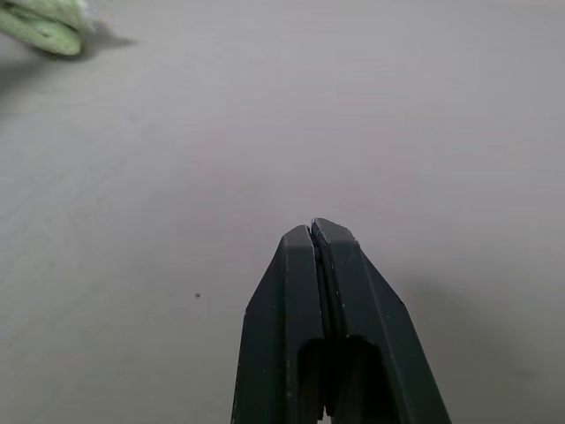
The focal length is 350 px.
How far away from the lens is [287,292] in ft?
0.213

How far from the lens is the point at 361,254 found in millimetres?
73

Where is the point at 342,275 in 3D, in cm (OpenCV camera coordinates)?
(1.3, 1.2, 6.7)

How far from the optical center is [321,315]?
6.4 centimetres

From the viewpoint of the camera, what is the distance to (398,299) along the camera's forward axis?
0.066 m

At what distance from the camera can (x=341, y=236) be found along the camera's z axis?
0.079m

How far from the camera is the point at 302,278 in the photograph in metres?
0.068

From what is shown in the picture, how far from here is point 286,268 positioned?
70 millimetres

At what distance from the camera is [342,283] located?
66mm

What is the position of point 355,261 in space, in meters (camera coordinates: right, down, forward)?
(0.016, 0.010, 0.071)

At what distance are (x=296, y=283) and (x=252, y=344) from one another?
14mm

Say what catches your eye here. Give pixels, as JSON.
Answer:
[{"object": "towel", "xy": [42, 25]}]
